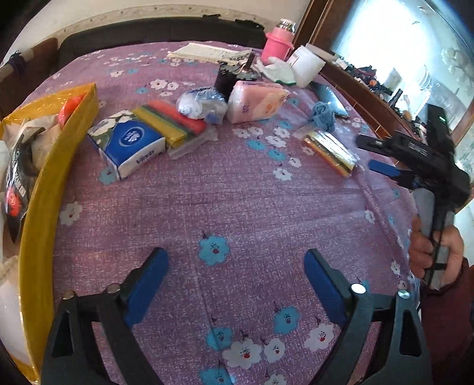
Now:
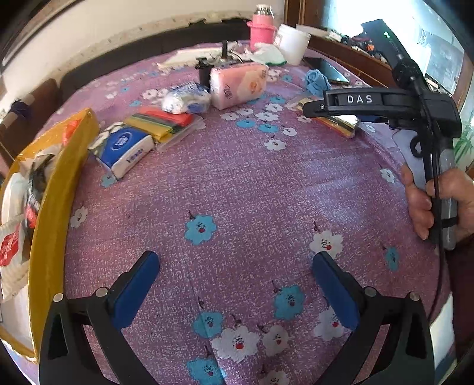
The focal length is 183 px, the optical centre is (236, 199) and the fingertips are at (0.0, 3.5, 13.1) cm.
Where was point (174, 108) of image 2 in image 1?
[192, 112]
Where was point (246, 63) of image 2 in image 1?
[269, 83]
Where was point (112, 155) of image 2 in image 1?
[120, 151]
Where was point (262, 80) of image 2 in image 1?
[279, 103]
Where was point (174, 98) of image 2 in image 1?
[195, 102]
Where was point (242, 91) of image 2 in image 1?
[257, 110]
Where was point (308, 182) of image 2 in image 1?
[308, 217]
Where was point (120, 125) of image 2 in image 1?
[129, 115]
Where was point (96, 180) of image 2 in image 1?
[92, 173]
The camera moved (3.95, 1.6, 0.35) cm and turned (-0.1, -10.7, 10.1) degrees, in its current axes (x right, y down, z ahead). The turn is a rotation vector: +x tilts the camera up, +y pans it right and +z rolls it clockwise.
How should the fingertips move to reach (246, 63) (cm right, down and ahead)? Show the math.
Match in image 1: (269, 83)
Lens distortion: significant, but it mostly cancels in the depth
With the camera's turn undone = (269, 83) rotated by (0.1, 10.7, -10.1) degrees = (283, 70)
Disparity in x = 283 - 246 = 37 px
Pixels from centre = 283 - 236 = 47 px
Depth = (focal length × move right - pixels from centre × move ahead) / disparity = (183 × 3.95 - 47 × 0.35) / 37 = (722.85 - 16.45) / 37 = 706.4 / 37 = 19.1 cm
Right of the camera ≈ 1.4 cm
Down from the camera ≈ -17.7 cm
Offset = (right, down, depth) - fingertips = (1.4, -17.7, 19.1) - (0.0, 3.5, 13.1) = (1.4, -21.2, 6.0) cm
Between the fingers? no
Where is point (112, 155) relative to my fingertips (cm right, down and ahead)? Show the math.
Match in image 1: (120, 151)
Lens distortion: too large to triangulate
Depth by eye ≈ 13.8 cm
Right of the camera ≈ -11.5 cm
Down from the camera ≈ -4.1 cm
Offset = (right, down, depth) - fingertips = (-11.5, -4.1, 13.8) - (0.0, 3.5, 13.1) = (-11.5, -7.6, 0.7) cm
Between the fingers? no
